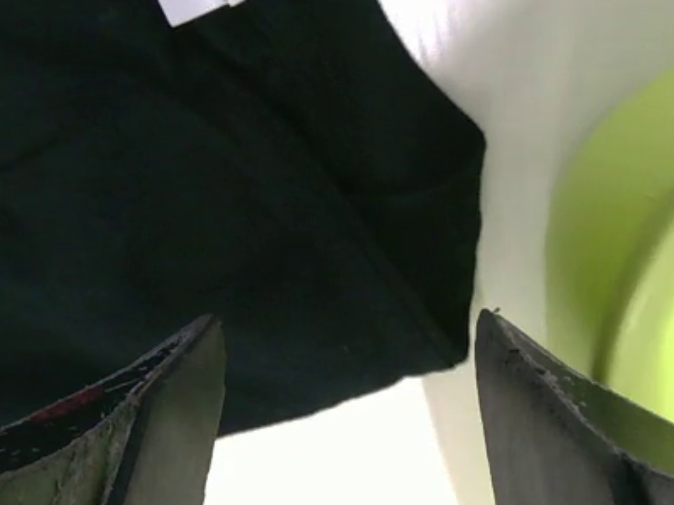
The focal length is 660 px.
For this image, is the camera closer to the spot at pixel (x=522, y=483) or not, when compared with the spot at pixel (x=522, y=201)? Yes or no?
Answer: Yes.
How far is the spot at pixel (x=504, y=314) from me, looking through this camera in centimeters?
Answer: 19.7
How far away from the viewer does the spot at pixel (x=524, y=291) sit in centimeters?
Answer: 19.5
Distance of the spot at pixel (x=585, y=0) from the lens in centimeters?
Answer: 16.2
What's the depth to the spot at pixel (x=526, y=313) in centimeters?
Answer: 19.8
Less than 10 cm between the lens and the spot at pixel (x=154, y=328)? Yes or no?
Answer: No.
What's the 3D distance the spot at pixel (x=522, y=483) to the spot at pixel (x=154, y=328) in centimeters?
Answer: 10.7
